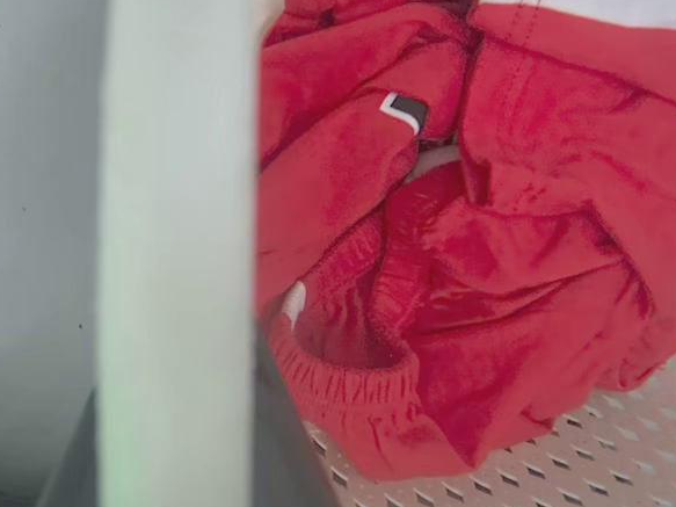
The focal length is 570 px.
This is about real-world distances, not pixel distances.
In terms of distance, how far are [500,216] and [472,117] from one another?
1.48 inches

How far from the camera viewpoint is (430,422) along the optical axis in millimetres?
237

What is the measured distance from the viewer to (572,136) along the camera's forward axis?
9.12 inches

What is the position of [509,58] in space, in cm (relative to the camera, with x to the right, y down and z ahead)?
(6.0, -7.0, 22.3)

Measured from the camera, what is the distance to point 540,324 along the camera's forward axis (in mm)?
239

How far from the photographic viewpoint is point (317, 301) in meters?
0.238

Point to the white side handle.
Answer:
[175, 157]

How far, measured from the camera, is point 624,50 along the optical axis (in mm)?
226

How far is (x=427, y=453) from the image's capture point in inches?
9.28

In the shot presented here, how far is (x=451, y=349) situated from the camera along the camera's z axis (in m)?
0.237

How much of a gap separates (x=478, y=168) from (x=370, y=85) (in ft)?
0.165

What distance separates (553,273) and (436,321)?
46 millimetres

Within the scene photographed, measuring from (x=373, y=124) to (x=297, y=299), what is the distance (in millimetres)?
73

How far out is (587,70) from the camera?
0.762 ft

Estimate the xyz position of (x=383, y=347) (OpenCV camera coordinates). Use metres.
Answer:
(0.017, 0.037, 0.236)
